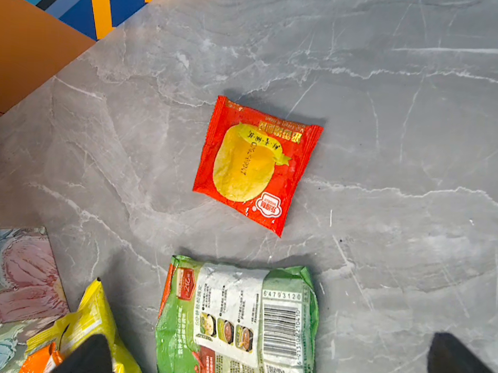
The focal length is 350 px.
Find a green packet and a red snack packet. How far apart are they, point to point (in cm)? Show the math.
Green packet: at (240, 318), depth ≈ 26.7 cm
Red snack packet: at (257, 149), depth ≈ 29.1 cm
Difference across the image ≈ 12.0 cm
Depth difference = 29.1 − 26.7 = 2.4 cm
Straight-line distance = √(difference across the image² + depth difference²) = √(12.0² + 2.4²) = 12.2 cm
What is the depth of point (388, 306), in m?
0.235
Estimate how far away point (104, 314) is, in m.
0.307
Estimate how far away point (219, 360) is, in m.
0.276
